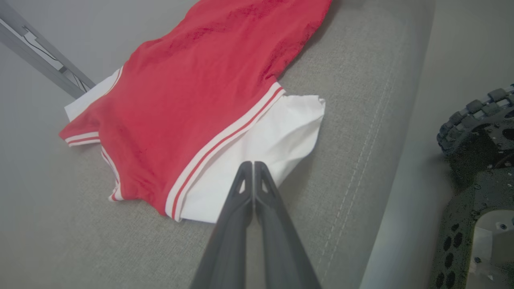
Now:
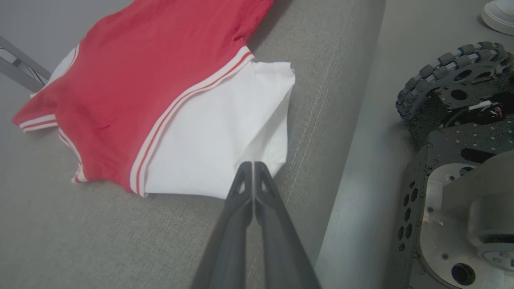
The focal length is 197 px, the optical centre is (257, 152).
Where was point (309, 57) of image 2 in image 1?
[359, 94]
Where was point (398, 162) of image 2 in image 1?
[438, 199]
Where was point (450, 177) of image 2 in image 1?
[501, 225]
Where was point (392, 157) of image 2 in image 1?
[432, 194]
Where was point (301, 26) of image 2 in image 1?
[350, 61]
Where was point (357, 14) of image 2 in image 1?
[407, 49]
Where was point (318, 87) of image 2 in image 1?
[368, 126]
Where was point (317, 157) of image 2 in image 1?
[365, 202]
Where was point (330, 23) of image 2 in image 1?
[380, 58]
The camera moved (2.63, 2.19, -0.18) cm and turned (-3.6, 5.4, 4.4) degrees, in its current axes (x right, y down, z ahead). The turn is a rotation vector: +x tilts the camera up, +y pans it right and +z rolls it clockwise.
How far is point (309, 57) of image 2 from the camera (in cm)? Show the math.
Match in image 1: (359, 94)
Lens distortion: small
Corrected for the turn = (359, 94) rotated by (3.6, -5.4, -4.4) degrees = (333, 76)
Parallax in x = 333 - 309 = 24 px
Pixels from centre = 333 - 257 = 76 px
Depth = (focal length * move right - pixels from centre * move ahead) / parallax = (197 * 2.63 - 76 * (-0.18)) / 24 = (518.11 - (-13.68)) / 24 = 531.79 / 24 = 22.2 cm
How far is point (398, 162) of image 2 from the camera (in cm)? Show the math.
Match in image 1: (438, 199)
Lens distortion: too large to triangulate
Depth ≈ 43.1 cm
